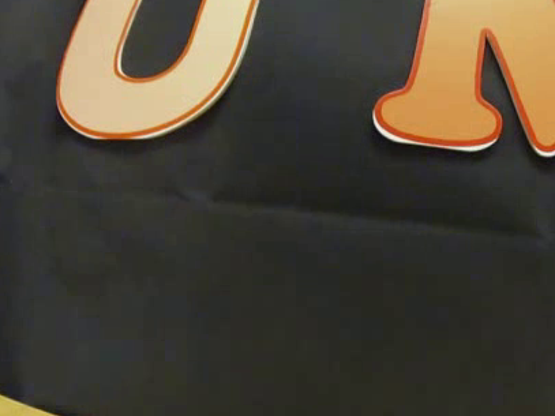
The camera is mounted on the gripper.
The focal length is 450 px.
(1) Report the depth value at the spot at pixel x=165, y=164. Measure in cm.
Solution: 46.4 cm
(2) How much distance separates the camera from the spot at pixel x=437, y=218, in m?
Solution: 0.398 m
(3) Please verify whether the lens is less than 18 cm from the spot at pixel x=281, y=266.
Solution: no
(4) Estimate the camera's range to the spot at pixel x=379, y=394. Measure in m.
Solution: 0.409 m
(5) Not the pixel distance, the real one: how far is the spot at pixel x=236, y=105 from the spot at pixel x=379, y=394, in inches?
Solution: 14.8 in
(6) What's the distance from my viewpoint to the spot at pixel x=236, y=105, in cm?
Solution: 44.6 cm
